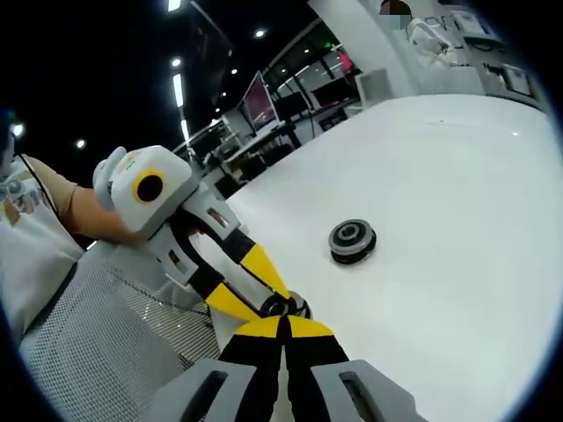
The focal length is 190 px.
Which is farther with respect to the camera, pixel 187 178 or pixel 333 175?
pixel 333 175

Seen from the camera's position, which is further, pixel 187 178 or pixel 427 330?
pixel 187 178

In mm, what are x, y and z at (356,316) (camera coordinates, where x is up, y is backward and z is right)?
(-67, -114, 52)

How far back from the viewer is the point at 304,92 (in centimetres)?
328.6

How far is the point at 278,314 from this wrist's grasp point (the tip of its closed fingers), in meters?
0.011

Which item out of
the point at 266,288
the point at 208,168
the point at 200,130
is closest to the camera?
the point at 266,288

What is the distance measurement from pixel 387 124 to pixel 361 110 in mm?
1328

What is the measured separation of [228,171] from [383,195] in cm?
360.6

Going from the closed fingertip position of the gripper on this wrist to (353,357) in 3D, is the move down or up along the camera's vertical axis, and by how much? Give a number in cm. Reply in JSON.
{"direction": "down", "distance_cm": 2.5}

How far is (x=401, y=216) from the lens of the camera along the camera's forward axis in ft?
0.530

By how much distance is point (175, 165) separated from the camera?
11.0 cm

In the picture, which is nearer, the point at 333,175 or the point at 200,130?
the point at 333,175

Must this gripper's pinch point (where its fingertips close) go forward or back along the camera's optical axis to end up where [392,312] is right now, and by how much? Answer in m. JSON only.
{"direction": "back", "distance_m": 0.025}

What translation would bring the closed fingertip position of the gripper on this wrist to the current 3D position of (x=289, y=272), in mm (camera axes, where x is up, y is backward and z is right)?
(11, -60, 2)

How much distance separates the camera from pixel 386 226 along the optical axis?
16.4 cm

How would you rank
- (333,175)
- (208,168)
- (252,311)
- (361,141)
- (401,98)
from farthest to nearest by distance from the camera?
(208,168), (401,98), (361,141), (333,175), (252,311)

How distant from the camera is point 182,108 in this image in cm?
279.4

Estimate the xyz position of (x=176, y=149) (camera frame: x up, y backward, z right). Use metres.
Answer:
(1.954, -4.021, -2.817)

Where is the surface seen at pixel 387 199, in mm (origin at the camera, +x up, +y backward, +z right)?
(28, -193, 122)

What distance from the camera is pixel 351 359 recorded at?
0.091m

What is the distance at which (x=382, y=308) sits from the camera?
10.8cm

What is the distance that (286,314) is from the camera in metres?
0.125

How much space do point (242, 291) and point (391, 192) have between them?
211 mm

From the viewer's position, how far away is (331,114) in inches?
72.08

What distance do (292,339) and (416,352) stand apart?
7.9cm

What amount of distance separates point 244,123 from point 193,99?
5.980 ft

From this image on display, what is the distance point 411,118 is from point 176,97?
3381 mm
